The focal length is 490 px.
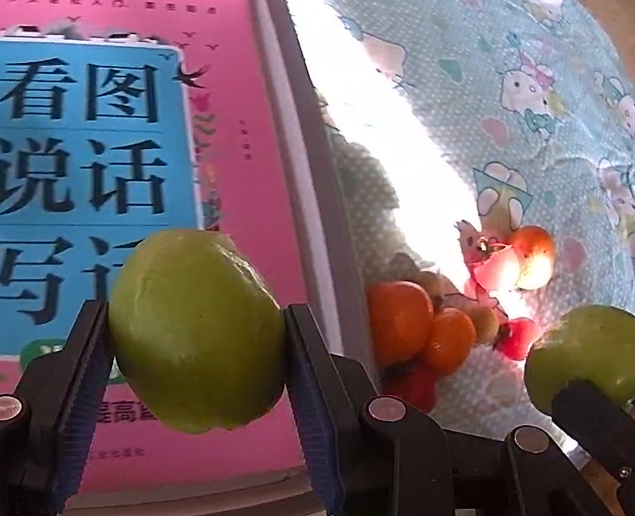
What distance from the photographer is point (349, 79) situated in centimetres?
31.5

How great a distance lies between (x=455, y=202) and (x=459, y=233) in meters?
0.021

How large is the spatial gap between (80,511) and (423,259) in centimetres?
22.7

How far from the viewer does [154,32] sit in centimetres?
24.6

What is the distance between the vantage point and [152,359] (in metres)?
0.098

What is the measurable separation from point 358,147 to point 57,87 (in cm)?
17.8

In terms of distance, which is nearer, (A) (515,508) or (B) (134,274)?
(A) (515,508)

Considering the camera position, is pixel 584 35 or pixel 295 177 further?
pixel 584 35

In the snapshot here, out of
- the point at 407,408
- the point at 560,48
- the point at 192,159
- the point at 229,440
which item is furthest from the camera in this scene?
the point at 560,48

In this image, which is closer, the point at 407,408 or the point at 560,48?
the point at 407,408

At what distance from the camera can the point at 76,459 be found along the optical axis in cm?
7.5

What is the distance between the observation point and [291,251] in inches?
9.68

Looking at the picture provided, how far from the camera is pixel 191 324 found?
98 mm

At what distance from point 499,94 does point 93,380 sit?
16.11 inches

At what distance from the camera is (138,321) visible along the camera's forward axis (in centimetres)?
9.9

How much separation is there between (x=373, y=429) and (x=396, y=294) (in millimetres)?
164

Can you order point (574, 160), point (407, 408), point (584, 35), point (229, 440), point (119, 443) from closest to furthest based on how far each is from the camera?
point (407, 408)
point (119, 443)
point (229, 440)
point (574, 160)
point (584, 35)

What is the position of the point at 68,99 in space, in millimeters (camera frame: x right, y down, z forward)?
(-122, -78, 211)

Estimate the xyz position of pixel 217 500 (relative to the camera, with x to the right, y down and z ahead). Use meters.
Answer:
(-0.036, 0.103, 0.187)

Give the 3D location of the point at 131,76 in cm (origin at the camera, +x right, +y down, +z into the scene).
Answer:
(-9.6, -9.5, 23.2)

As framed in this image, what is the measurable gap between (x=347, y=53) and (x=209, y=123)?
0.440 ft

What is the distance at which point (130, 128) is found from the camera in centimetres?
22.3

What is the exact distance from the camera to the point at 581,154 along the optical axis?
0.429m
